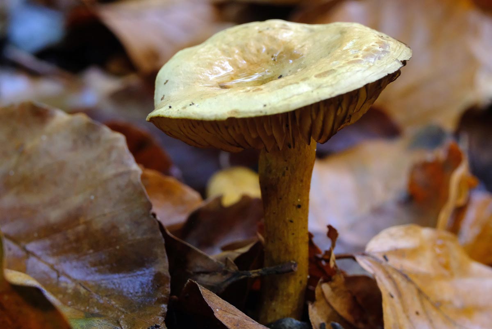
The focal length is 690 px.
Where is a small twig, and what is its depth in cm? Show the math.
Location: (269, 270)
Edge pixels: (238, 275), (297, 266)
Span in the image = √((297 − 238)² + (275 − 266)²) = 60 px
Actual span ≈ 1.3 cm
Depth = focal length × actual span ÷ span in the image = 690 × 1.3 ÷ 60 = 14.9 cm
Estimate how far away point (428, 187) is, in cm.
21.7
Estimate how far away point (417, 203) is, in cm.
21.7
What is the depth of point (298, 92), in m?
0.12
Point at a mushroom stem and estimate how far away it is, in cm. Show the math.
Location: (285, 227)
Edge pixels: (282, 317), (290, 144)
Span in the image = √((290 − 282)² + (317 − 144)²) = 173 px
Actual span ≈ 3.7 cm
Depth = focal length × actual span ÷ span in the image = 690 × 3.7 ÷ 173 = 14.8 cm
